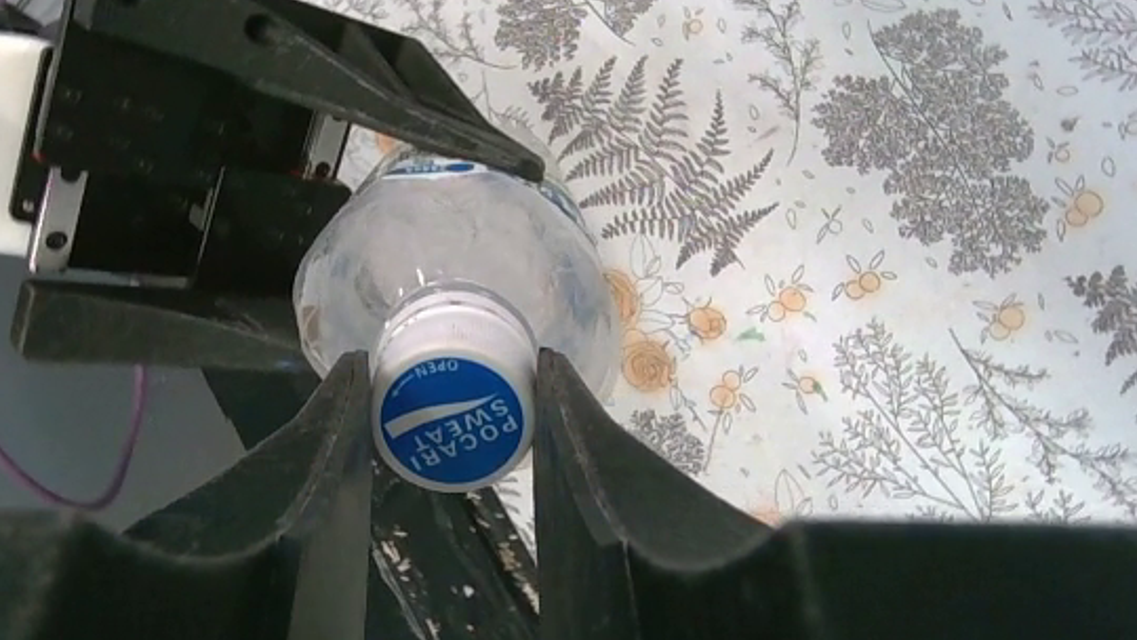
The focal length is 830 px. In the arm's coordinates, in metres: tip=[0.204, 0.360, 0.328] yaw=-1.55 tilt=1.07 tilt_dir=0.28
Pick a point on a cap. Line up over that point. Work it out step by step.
Cap: pixel (455, 354)
Going straight down, the gripper lands at: (460, 370)
Error right in the image: about 0.006 m
Error up in the image: about 0.003 m
Image right, in the arm's axes = (cos(yaw), sin(yaw)) = (cos(-1.55), sin(-1.55)) = (0.021, -1.000)
Image up, in the arm's axes = (-sin(yaw), cos(yaw)) = (1.000, 0.021)
Move = error right * image right + error up * image up = 0.006 * (0.021, -1.000) + 0.003 * (1.000, 0.021) = (0.003, -0.006) m
Target = tip + move = (0.204, 0.360) + (0.003, -0.006) = (0.207, 0.354) m
Distance to move = sqrt(0.003^2 + (-0.006)^2) = 0.007 m
Lined up already (within 0.02 m)? 0.007 < 0.02, so yes
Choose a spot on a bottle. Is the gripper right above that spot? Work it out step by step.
Bottle: pixel (455, 266)
Going straight down, the gripper lands at: (460, 370)
Error right in the image: about -0.008 m
Error up in the image: about 0.021 m
Image right, in the arm's axes = (cos(yaw), sin(yaw)) = (cos(-1.55), sin(-1.55)) = (0.021, -1.000)
Image up, in the arm's axes = (-sin(yaw), cos(yaw)) = (1.000, 0.021)
Move = error right * image right + error up * image up = -0.008 * (0.021, -1.000) + 0.021 * (1.000, 0.021) = (0.021, 0.008) m
Target = tip + move = (0.204, 0.360) + (0.021, 0.008) = (0.225, 0.368) m
Distance to move = sqrt(0.021^2 + 0.008^2) = 0.022 m
Lined up (within 0.02 m)? 0.022 >= 0.02, so no
